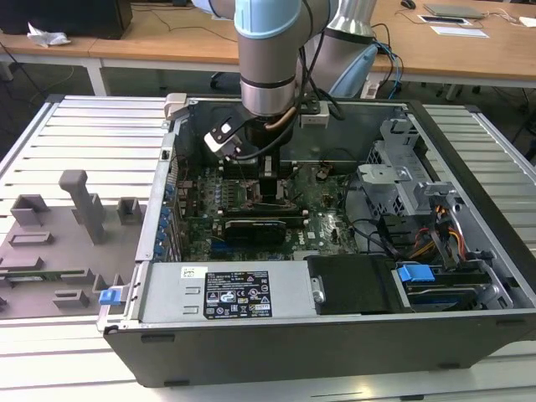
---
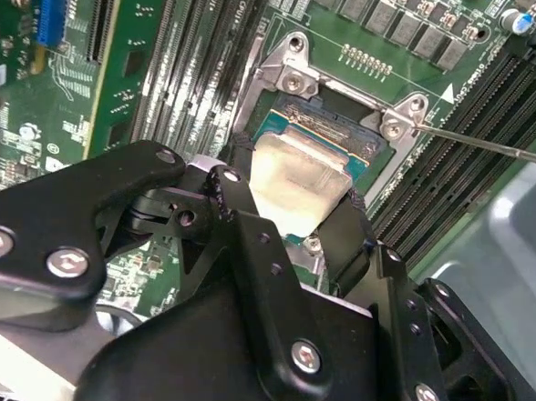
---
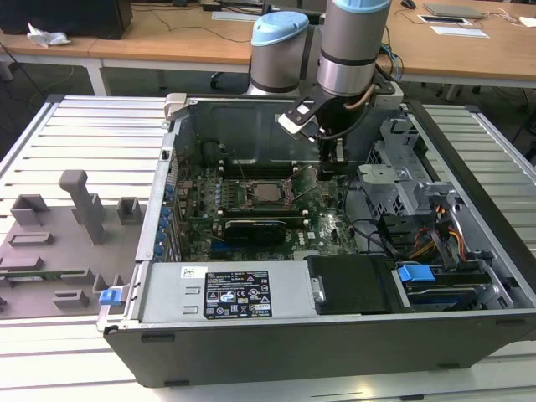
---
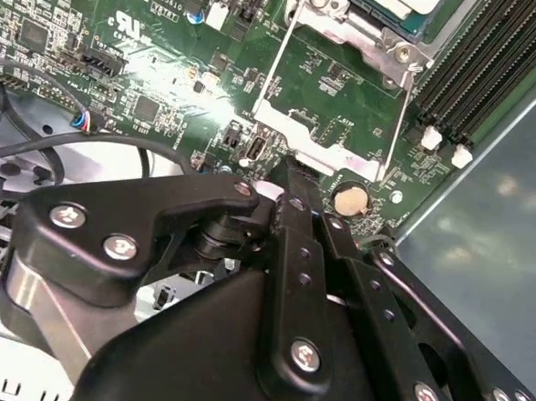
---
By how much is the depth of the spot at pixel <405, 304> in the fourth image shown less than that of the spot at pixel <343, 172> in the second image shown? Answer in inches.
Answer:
1.4 inches
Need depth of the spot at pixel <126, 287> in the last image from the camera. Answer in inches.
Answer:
2.6 inches
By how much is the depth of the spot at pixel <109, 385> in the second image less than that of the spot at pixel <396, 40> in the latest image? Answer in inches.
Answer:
4.4 inches
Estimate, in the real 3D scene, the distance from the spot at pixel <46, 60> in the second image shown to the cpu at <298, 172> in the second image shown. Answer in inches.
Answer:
4.3 inches
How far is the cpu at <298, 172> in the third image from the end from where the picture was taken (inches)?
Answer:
5.7 inches
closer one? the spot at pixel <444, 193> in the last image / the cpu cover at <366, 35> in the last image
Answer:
The cpu cover at <366, 35> in the last image
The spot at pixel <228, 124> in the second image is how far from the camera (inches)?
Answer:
6.2 inches
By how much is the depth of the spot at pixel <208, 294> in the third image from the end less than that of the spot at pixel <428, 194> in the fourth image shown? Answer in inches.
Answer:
5.5 inches
